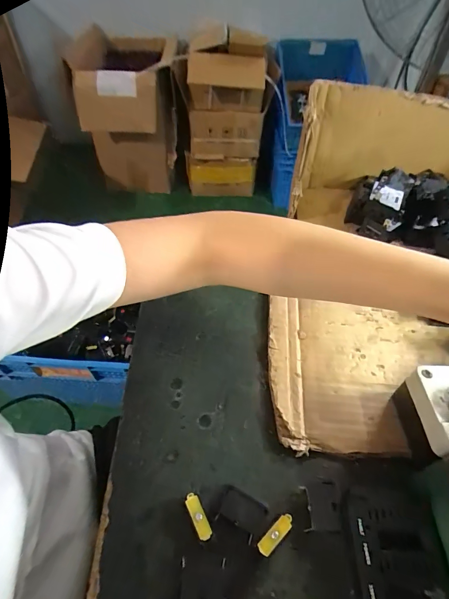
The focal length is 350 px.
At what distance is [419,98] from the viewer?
423 millimetres

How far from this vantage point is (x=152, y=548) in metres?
0.248

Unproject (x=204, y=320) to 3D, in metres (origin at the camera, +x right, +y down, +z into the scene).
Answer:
(-0.021, 0.022, 0.362)

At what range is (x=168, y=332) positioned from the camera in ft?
1.149

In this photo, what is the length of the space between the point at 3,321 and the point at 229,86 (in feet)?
3.962

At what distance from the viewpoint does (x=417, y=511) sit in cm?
24.6

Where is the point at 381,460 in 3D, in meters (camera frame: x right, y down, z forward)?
(0.130, 0.133, 0.288)

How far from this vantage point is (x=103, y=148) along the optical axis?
131.6 centimetres

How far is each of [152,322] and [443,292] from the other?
25.0cm

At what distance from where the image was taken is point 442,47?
1193 millimetres

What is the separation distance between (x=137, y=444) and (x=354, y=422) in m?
0.190

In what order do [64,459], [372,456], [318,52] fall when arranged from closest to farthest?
1. [372,456]
2. [64,459]
3. [318,52]

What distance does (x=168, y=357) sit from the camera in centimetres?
33.8

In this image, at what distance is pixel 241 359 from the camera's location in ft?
1.133

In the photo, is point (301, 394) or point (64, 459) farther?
point (64, 459)

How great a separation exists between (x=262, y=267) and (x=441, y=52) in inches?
58.79

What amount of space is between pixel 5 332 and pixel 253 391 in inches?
8.24

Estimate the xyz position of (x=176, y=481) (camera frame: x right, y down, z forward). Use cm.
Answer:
(-3.8, 14.4, 27.6)

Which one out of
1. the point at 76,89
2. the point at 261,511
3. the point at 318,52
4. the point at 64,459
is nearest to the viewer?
the point at 261,511

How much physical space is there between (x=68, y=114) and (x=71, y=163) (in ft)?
0.561

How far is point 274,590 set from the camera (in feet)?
0.772

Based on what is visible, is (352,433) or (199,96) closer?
(352,433)

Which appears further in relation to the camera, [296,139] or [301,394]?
[296,139]
